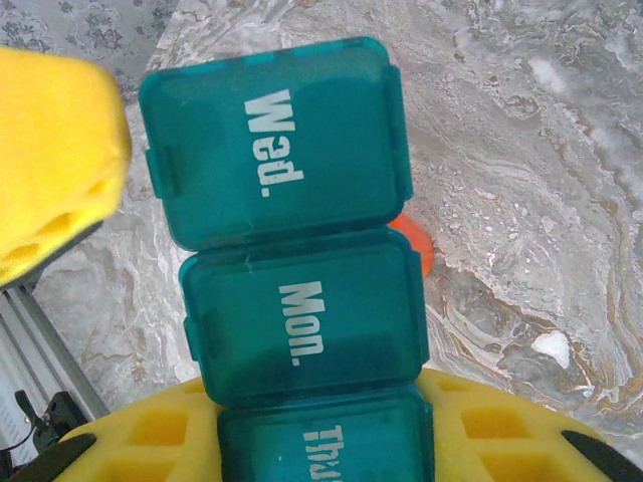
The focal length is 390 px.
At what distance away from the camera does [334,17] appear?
0.36m

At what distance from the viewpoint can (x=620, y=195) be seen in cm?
23.3

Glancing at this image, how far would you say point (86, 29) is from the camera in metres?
0.48

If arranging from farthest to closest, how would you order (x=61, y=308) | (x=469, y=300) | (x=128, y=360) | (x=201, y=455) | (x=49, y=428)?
(x=61, y=308) → (x=49, y=428) → (x=128, y=360) → (x=469, y=300) → (x=201, y=455)

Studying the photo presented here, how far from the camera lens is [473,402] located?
0.07m

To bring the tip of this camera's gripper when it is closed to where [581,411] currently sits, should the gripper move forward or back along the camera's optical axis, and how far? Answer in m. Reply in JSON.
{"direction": "forward", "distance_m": 0.130}

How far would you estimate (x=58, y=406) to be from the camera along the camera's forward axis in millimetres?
438

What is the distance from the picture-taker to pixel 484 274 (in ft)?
0.86

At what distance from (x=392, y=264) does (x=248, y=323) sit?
0.03 m

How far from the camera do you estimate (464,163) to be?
0.919ft

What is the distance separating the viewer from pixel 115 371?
0.42m

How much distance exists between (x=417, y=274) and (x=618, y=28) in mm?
290

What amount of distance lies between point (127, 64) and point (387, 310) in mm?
602

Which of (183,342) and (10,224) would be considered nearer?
(10,224)

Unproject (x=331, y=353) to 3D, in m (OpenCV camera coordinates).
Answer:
(0.001, 0.019, 0.067)

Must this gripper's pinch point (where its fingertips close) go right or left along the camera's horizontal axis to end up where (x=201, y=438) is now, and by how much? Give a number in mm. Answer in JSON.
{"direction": "left", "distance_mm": 21}

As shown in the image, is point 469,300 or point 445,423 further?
point 469,300

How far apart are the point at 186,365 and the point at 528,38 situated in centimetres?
39.0

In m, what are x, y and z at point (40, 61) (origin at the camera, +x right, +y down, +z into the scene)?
(-0.046, -0.030, 0.064)

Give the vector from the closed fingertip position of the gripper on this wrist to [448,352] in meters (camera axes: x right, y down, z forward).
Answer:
(0.083, 0.040, 0.169)

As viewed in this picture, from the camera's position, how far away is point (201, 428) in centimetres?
6.7

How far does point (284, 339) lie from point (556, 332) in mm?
228

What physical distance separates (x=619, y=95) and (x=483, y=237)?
0.12m

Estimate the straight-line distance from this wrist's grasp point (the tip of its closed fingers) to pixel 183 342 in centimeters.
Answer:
32.0

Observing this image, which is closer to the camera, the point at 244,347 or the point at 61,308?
the point at 244,347

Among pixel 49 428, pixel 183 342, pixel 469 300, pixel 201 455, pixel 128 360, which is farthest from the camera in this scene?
pixel 49 428

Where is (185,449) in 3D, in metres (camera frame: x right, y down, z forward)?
(-0.022, 0.033, 0.061)
